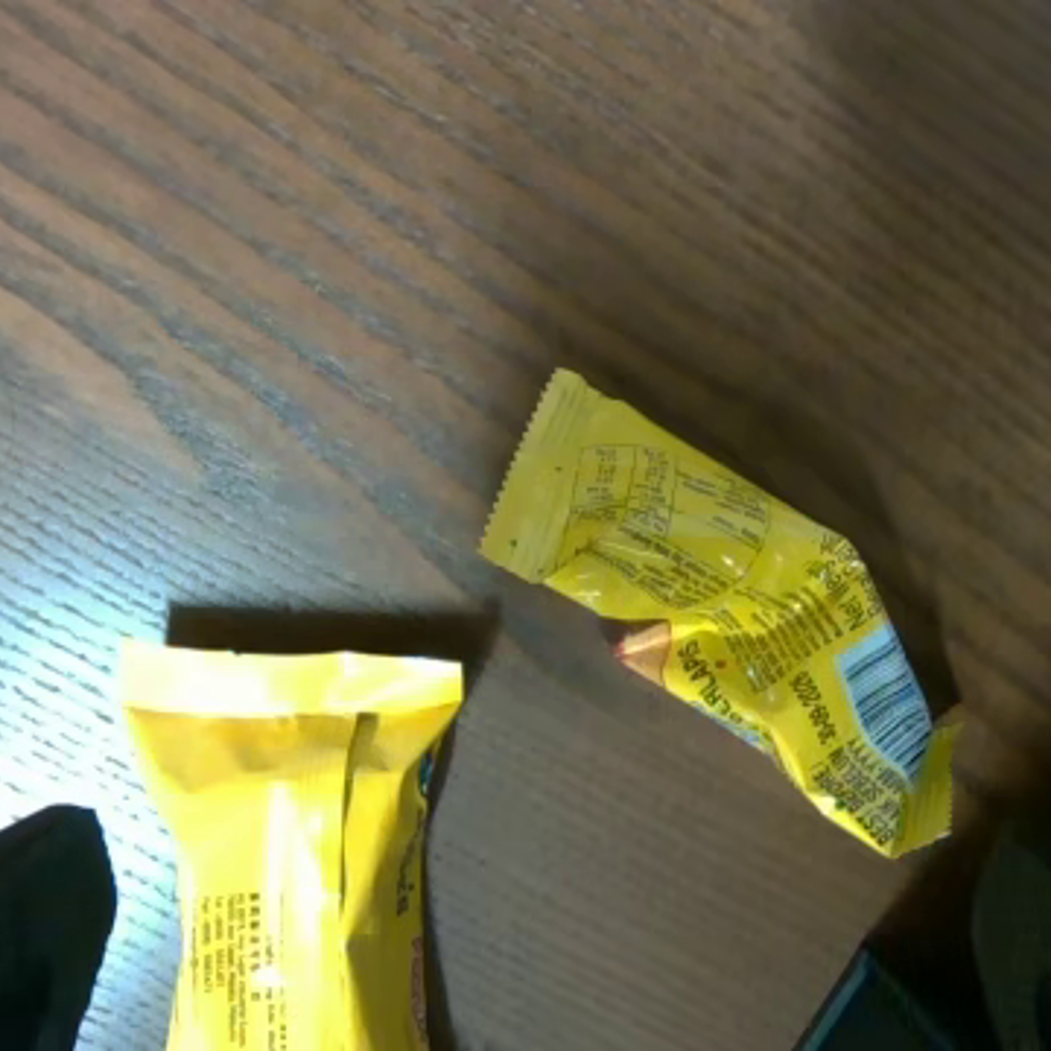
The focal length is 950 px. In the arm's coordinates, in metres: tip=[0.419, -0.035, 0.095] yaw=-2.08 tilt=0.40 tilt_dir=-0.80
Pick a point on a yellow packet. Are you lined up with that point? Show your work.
Yellow packet: at (632, 526)
Going straight down, the gripper lands at: (473, 650)
Offset right in the image ≈ 0.025 m
Offset up in the image ≈ 0.029 m
Image right, in the arm's axes = (cos(yaw), sin(yaw)) = (cos(-2.08), sin(-2.08)) = (-0.487, -0.873)
Image up, in the arm's axes = (-sin(yaw), cos(yaw)) = (0.873, -0.487)
Move = offset right · image right + offset up · image up = 0.025 · (-0.487, -0.873) + 0.029 · (0.873, -0.487) = (0.013, -0.036) m
Target = tip + move = (0.419, -0.035) + (0.013, -0.036) = (0.432, -0.071) m
Length of the move = √(0.013² + (-0.036)²) = 0.038 m
Lined up (within 0.02 m)? 0.038 ≥ 0.02, so no
